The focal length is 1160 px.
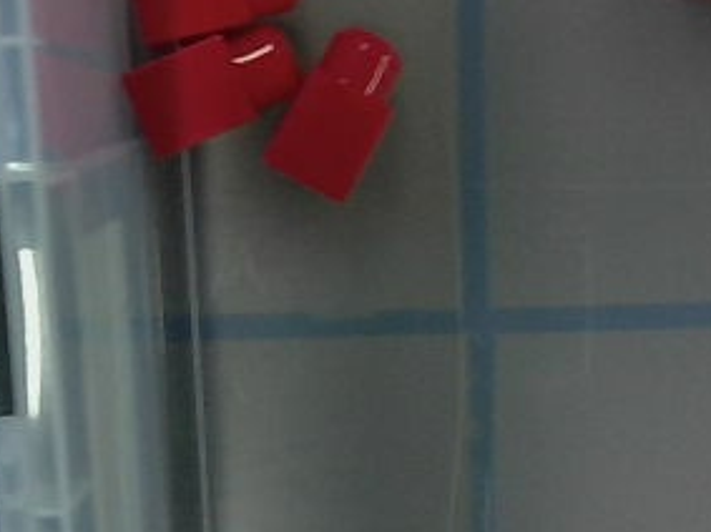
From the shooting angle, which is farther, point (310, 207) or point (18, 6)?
point (310, 207)

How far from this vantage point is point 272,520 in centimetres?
44.7

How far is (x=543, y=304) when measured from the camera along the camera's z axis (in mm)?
454

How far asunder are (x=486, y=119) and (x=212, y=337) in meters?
0.130

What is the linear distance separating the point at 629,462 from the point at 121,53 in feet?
0.819

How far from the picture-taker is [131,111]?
39.3 centimetres

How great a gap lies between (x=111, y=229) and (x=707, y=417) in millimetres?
254

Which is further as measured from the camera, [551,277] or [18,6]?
[551,277]

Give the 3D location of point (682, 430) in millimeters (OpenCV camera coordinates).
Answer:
(125, 64, 468)

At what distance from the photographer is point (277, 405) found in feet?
1.452

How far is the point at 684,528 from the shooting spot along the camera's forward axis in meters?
0.474

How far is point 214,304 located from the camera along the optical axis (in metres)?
0.434

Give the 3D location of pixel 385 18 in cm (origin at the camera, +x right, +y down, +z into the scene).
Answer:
(1.1, -9.0, 43.0)

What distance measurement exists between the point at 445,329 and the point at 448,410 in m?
0.031

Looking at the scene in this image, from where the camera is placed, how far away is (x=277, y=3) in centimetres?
40.2

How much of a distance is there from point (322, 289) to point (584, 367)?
0.105 m

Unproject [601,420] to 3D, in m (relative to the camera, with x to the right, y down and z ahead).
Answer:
(0.094, 0.060, 0.463)

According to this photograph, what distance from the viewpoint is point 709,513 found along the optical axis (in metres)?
0.474

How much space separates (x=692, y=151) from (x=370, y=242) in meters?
0.125

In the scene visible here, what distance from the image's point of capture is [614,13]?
444 mm

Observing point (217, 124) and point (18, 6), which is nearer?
point (18, 6)
